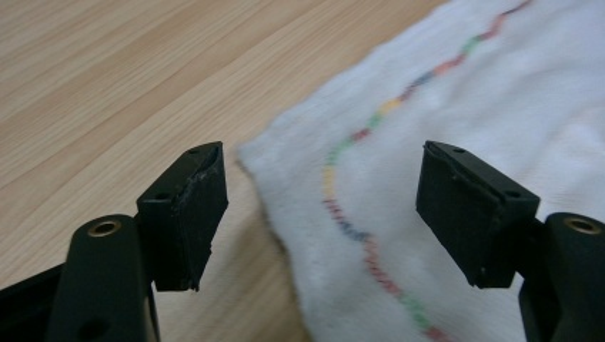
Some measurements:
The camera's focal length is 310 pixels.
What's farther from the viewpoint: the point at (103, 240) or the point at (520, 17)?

the point at (520, 17)

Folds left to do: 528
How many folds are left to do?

528 folds

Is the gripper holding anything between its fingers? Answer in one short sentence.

No, the gripper's fingers are open and hold nothing.

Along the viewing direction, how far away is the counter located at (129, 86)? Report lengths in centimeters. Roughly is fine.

14 cm

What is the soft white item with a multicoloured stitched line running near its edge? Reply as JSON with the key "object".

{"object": "cloth"}

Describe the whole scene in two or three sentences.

A white fabric with a line of colourful stitching lies on a surface with a light wood grain. Two black gripper fingers reach in from the left and right sides of the view, spread apart.

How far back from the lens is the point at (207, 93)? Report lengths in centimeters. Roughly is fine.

14 cm

